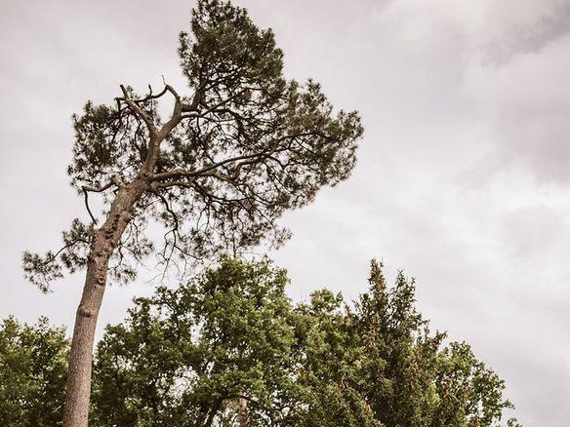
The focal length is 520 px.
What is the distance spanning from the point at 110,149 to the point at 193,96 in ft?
8.39

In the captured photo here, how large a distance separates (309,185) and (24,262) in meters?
7.22

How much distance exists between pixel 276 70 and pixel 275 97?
672 mm

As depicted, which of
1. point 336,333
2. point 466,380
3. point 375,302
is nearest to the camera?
point 375,302

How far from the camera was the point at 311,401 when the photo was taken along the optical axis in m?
12.0

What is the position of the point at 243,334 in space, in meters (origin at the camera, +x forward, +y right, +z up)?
(16.43, -1.32, -3.87)

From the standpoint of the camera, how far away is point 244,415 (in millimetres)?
17968

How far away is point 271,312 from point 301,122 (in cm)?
699

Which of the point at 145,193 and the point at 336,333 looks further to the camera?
the point at 336,333

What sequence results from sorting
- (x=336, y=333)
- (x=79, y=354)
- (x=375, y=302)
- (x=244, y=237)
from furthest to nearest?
(x=336, y=333) > (x=244, y=237) > (x=375, y=302) > (x=79, y=354)

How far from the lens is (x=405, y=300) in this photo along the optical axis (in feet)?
38.7

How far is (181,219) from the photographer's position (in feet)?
46.8

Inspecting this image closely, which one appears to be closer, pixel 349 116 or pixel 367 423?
pixel 367 423

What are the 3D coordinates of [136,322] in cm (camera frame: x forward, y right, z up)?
(1762, -510, -372)

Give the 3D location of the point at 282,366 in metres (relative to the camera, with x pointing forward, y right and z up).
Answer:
(16.88, -0.08, -4.99)

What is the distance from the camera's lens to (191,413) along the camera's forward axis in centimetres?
1614

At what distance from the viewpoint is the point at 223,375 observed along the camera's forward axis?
610 inches

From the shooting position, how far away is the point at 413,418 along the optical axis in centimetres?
1046

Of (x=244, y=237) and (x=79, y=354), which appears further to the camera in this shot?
(x=244, y=237)

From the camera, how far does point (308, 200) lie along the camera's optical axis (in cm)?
1388

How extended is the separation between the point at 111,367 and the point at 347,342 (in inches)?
315

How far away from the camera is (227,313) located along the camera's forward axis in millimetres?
16777

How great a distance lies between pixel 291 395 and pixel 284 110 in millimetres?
8809
